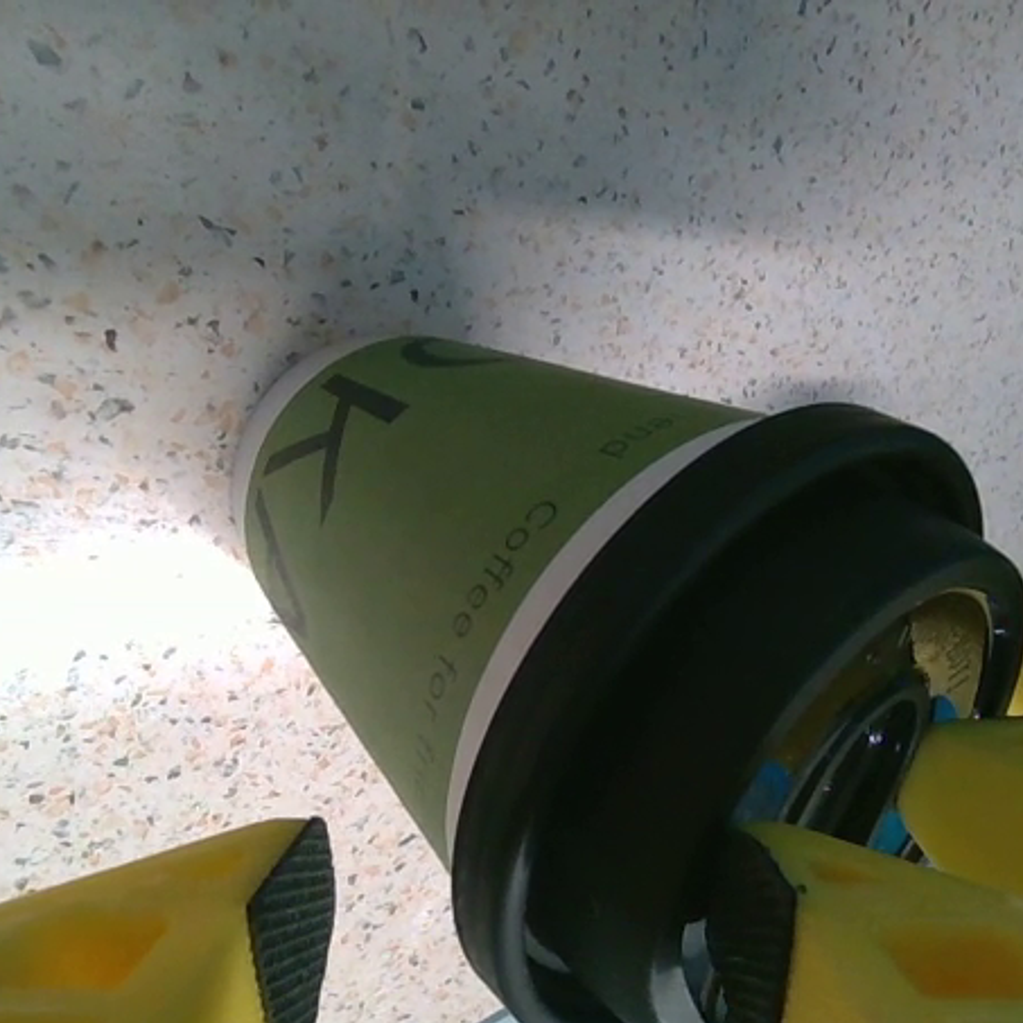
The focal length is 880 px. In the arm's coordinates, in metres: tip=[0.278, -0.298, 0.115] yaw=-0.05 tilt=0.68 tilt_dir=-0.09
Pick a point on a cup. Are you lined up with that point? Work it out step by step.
Cup: at (441, 554)
Going straight down, the gripper lands at: (519, 863)
Error right in the picture ≈ 0.008 m, ignoring height (the point only appears left of the landing spot because of the viewpoint)
Error up in the picture ≈ 0.024 m
Picture right, in the arm's axes = (cos(yaw), sin(yaw)) = (cos(-0.05), sin(-0.05)) = (0.999, -0.050)
Picture up, in the arm's axes = (-sin(yaw), cos(yaw)) = (0.050, 0.999)
Move = error right × picture right + error up × picture up = 0.008 × (0.999, -0.050) + 0.024 × (0.050, 0.999) = (0.009, 0.024) m
Target = tip + move = (0.278, -0.298) + (0.009, 0.024) = (0.287, -0.274) m
Length of the move = √(0.009² + 0.024²) = 0.026 m
Lined up (within 0.02 m)? 0.026 ≥ 0.02, so no
